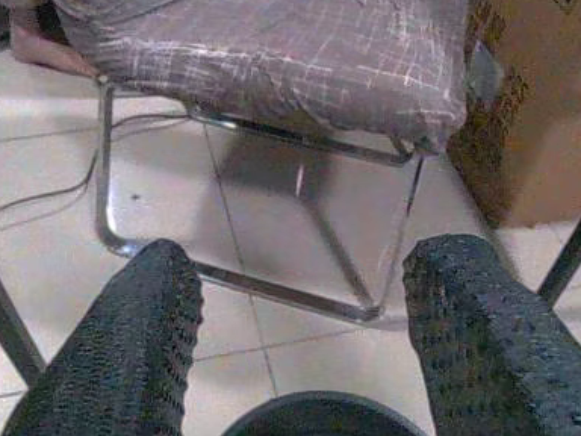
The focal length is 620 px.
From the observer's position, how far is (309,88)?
2.051ft

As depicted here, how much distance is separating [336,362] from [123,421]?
0.82 meters

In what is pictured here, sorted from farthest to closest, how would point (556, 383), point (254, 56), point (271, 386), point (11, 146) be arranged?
point (11, 146) > point (271, 386) > point (254, 56) > point (556, 383)

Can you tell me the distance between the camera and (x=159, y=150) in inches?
41.97

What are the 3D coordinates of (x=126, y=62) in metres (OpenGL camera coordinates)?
(-0.175, 0.165, -0.650)

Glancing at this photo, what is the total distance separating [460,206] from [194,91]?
1.817 ft

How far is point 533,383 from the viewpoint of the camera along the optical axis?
0.06 meters

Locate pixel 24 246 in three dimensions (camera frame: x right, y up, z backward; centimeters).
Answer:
(-40.7, -4.4, -92.1)

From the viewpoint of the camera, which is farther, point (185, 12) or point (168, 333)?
point (185, 12)

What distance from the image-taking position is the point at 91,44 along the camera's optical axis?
0.65 metres

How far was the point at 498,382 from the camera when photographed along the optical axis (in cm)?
6.9

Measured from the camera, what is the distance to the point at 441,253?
3.64 inches

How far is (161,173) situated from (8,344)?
20.02 inches

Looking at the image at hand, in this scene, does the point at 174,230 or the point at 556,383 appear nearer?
the point at 556,383

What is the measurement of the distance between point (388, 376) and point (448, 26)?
1.495 feet

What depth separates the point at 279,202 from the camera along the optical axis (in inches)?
39.94

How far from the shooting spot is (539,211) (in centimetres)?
99.2

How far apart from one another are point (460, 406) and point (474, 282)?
0.053 feet

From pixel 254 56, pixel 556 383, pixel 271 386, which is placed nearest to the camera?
pixel 556 383

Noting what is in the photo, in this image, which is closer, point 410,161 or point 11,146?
point 410,161

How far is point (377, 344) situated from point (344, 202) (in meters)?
0.25

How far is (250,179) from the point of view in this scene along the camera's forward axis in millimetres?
1041

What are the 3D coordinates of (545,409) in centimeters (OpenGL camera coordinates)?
(2.5, -1.9, -6.2)
